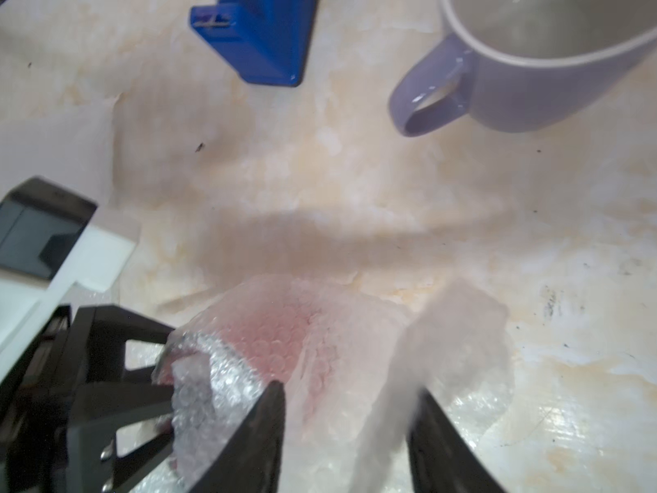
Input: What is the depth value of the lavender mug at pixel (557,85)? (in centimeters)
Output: Estimated at 9.9 cm.
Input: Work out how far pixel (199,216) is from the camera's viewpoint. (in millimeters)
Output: That's 285 mm.
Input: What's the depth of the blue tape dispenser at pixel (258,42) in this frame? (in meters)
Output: 0.189 m.
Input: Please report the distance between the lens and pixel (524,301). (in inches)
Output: Its depth is about 6.5 in.
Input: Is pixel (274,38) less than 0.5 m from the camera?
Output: yes
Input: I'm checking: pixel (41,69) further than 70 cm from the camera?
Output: no
